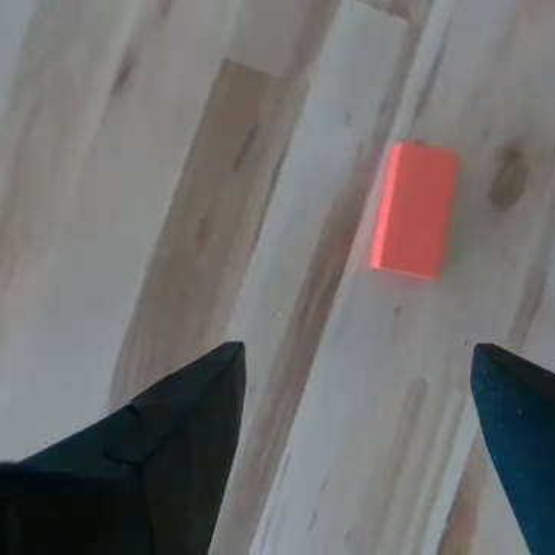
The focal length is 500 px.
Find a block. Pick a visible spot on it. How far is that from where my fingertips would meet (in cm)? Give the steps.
Where the fingertips would meet: pixel (369, 369), depth ≈ 11.0 cm
Block: pixel (423, 167), depth ≈ 22.8 cm
Ahead = object depth - fingertip depth = 22.8 - 11.0 = 11.8 cm
Right of the fingertips ≈ 3.6 cm
Down from the fingertips ≈ -7.2 cm
Straight-line distance = sqrt(ahead^2 + right^2 + down^2) = sqrt(11.8^2 + 3.6^2 + (-7.2)^2) = 14.3 cm
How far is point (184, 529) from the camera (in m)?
0.071
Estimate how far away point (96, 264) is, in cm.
22.7
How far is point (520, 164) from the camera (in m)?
0.245
